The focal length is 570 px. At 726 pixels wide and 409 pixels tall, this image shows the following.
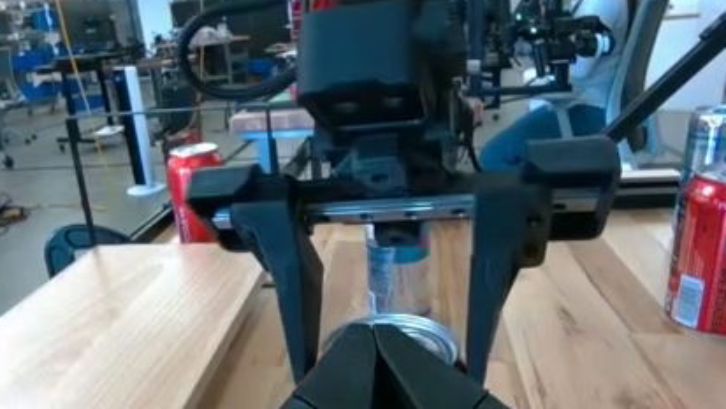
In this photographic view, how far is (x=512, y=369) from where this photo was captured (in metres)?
0.411

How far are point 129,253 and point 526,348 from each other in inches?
14.84

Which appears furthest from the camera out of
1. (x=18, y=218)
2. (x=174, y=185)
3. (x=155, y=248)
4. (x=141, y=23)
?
(x=141, y=23)

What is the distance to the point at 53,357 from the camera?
0.366 metres

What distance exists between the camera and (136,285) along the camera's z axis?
476 mm

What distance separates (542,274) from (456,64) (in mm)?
392

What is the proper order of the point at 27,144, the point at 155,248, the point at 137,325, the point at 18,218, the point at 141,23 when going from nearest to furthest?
1. the point at 137,325
2. the point at 155,248
3. the point at 18,218
4. the point at 141,23
5. the point at 27,144

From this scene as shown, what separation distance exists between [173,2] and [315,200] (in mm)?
4259

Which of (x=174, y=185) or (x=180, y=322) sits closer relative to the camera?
(x=180, y=322)

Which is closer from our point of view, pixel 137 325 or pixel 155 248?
pixel 137 325

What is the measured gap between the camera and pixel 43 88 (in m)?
4.205

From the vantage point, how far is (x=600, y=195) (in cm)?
23.7

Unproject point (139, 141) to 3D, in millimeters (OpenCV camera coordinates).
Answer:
(-1812, -511, 4548)

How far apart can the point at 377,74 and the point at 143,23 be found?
14.005ft

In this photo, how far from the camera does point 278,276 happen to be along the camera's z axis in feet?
0.772

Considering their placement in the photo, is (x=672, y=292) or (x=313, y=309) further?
(x=672, y=292)

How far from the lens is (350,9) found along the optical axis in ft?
0.694

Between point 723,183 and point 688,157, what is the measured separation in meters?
0.239

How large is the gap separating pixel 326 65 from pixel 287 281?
8.7 cm

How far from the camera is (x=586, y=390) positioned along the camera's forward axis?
15.16 inches

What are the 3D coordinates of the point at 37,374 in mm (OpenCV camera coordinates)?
(-210, 110, 345)

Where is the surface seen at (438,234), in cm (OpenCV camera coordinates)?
(8.9, 3.7, 69.0)

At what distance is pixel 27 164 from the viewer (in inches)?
177.50
